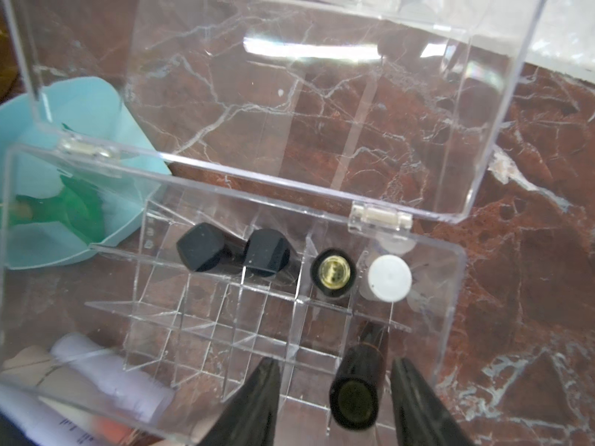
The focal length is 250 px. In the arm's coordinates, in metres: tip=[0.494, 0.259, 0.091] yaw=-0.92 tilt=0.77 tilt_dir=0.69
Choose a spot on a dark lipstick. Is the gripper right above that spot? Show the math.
Dark lipstick: at (354, 393)
Spot straight below the gripper: (335, 366)
Error right in the picture ≈ 0.007 m
Error up in the picture ≈ -0.007 m
Picture right, in the arm's axes = (cos(yaw), sin(yaw)) = (cos(-0.92), sin(-0.92)) = (0.606, -0.796)
Picture up, in the arm's axes = (-sin(yaw), cos(yaw)) = (0.796, 0.606)
Move = error right · picture right + error up · picture up = 0.007 · (0.606, -0.796) + (-0.007) · (0.796, 0.606) = (-0.001, -0.010) m
Goal = tip + move = (0.494, 0.259) + (-0.001, -0.010) = (0.493, 0.249) m
Length of the move = √((-0.001)² + (-0.010)²) = 0.010 m
Lined up (within 0.02 m)? 0.010 < 0.02, so yes
